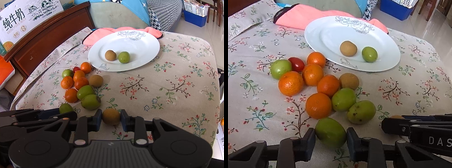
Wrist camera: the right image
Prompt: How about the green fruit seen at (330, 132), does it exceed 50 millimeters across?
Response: no

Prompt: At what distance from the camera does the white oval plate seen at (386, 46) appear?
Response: approximately 327 millimeters

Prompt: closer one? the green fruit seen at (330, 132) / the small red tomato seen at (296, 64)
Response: the green fruit

